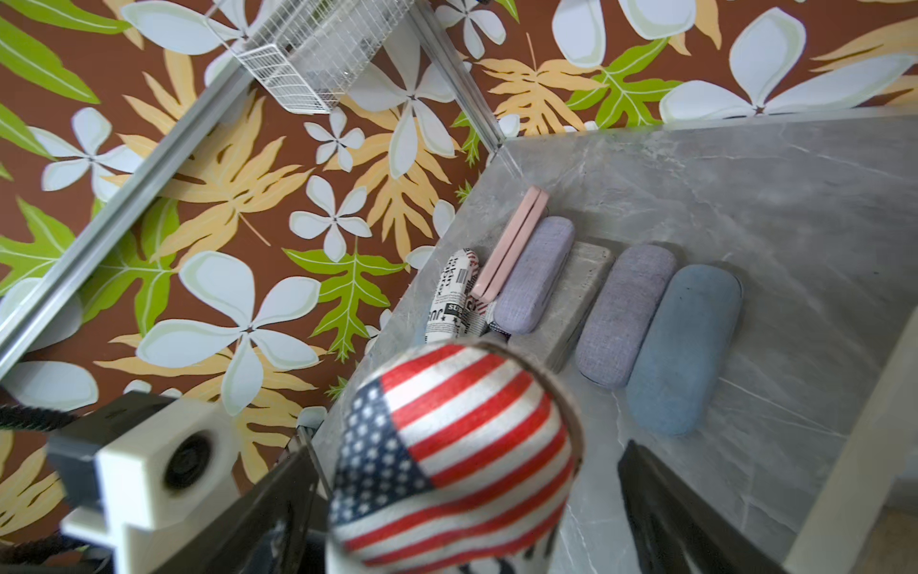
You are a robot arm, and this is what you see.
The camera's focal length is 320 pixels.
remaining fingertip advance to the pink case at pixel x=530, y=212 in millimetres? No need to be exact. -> 362 millimetres
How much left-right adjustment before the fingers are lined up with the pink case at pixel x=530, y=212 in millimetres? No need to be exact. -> 95 millimetres to the right
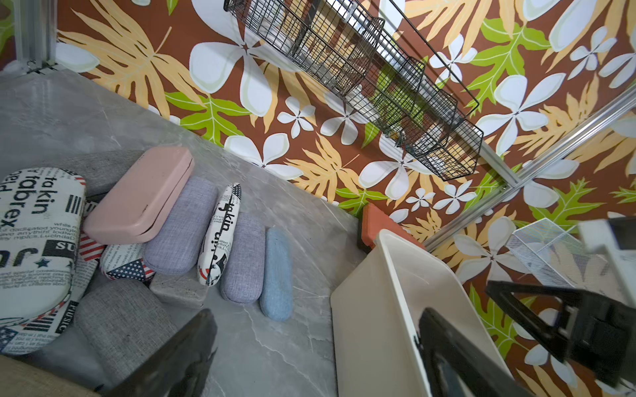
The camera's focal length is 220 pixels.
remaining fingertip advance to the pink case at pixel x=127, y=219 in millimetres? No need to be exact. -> 149 millimetres
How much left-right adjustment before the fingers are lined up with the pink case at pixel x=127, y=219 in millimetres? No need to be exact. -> 212 millimetres to the left
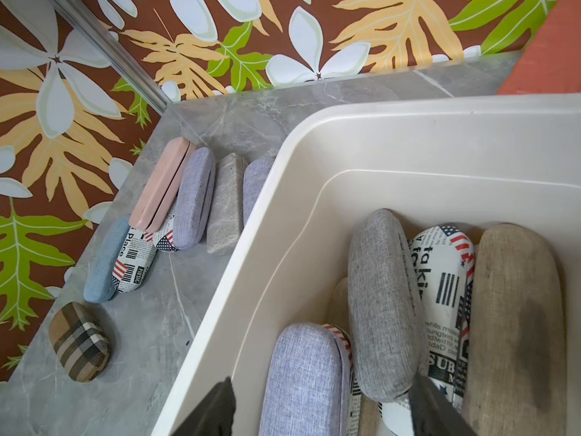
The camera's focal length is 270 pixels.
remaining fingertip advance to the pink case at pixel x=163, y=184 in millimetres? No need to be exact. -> 369 millimetres
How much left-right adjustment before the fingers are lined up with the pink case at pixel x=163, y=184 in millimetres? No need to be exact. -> 248 millimetres to the left
